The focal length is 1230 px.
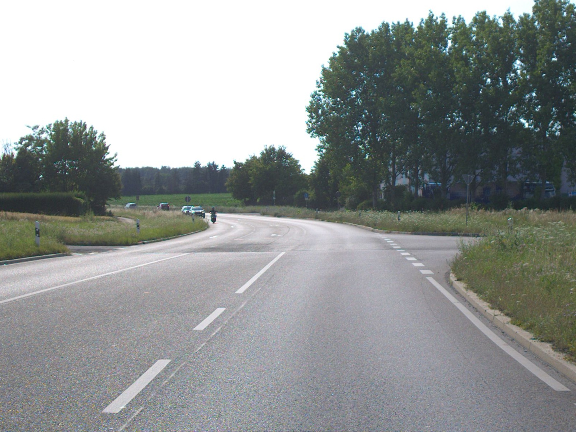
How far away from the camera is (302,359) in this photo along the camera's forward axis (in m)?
12.2

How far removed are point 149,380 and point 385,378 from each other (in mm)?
2086

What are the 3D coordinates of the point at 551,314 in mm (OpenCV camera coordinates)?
(3112, 1153, 14560)

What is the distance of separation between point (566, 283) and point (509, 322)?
101 inches

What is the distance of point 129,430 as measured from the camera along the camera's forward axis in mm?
8339

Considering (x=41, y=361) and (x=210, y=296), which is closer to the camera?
(x=41, y=361)

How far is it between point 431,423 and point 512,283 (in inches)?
453

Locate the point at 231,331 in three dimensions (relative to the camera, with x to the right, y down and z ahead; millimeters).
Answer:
(-686, 1393, 15064)

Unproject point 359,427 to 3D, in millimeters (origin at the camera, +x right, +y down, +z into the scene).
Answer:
(493, 1451, 8515)

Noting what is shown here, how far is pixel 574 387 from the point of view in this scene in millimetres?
10482

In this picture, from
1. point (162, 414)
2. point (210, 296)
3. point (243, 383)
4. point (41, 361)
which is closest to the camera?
point (162, 414)

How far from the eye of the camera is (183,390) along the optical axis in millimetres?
10223

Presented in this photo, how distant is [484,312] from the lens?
17.7 m

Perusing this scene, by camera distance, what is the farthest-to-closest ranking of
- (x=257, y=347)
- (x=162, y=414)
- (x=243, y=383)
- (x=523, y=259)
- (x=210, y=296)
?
1. (x=523, y=259)
2. (x=210, y=296)
3. (x=257, y=347)
4. (x=243, y=383)
5. (x=162, y=414)

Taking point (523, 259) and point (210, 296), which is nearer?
point (210, 296)

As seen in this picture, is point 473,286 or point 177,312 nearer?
point 177,312

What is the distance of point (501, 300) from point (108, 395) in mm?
8964

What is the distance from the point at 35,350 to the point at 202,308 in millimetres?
5476

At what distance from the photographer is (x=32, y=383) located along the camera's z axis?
10509 mm

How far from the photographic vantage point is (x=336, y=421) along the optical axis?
8.81 m

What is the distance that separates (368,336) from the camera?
14444 millimetres

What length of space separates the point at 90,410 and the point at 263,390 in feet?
5.32

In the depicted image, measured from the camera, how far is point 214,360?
1207 cm
